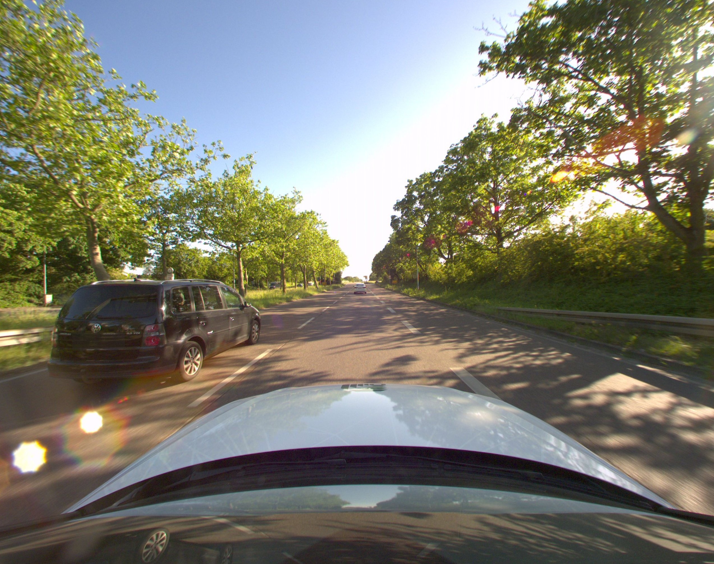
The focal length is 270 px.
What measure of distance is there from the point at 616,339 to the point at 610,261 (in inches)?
207

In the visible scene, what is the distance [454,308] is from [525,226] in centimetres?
762

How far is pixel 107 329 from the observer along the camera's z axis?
315 cm

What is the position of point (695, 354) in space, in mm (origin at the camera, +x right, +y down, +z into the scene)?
(5945, 1246, 4734)

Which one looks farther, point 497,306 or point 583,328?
point 497,306

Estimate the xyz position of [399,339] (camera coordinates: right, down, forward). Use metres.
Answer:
(1.18, 1.59, 7.57)

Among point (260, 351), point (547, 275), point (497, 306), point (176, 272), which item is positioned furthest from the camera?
point (176, 272)

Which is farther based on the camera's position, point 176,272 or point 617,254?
point 176,272

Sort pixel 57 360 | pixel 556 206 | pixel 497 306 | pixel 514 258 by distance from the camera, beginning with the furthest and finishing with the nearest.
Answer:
pixel 556 206 → pixel 514 258 → pixel 497 306 → pixel 57 360

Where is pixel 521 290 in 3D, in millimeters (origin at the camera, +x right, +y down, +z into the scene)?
(8980, 477, 14774)

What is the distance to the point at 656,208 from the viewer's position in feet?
27.0

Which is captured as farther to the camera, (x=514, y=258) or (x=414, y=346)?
(x=514, y=258)

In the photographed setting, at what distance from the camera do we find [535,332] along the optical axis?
324 inches

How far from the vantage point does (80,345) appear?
3.06m

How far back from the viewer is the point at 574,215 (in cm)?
1345

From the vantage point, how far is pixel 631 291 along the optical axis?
886 cm

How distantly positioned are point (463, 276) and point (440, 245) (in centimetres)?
443

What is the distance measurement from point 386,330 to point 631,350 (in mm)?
5863

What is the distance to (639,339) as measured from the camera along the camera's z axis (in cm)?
578

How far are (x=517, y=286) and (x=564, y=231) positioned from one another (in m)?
3.74

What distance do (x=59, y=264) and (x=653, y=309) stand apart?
5753 cm

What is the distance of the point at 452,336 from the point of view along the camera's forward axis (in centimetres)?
790

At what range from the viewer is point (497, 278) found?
20773mm
